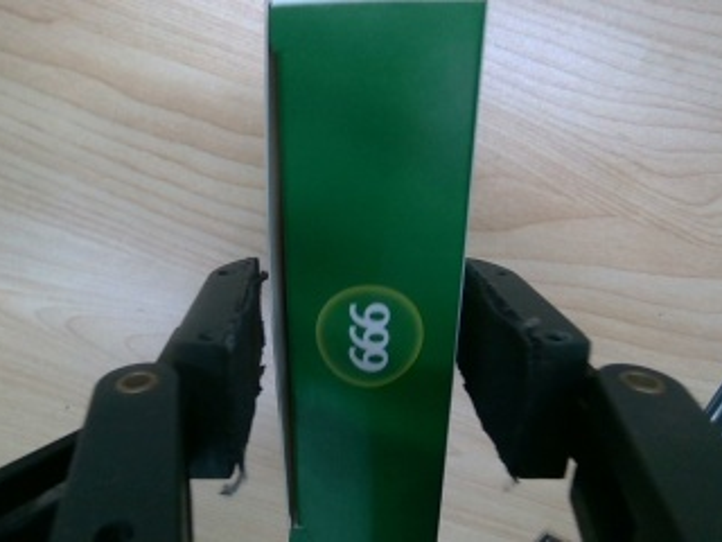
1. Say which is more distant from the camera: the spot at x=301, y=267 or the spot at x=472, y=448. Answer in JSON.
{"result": "spot at x=472, y=448"}
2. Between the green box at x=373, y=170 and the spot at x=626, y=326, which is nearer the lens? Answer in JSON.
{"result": "green box at x=373, y=170"}
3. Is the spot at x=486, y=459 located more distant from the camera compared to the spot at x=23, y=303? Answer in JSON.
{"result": true}
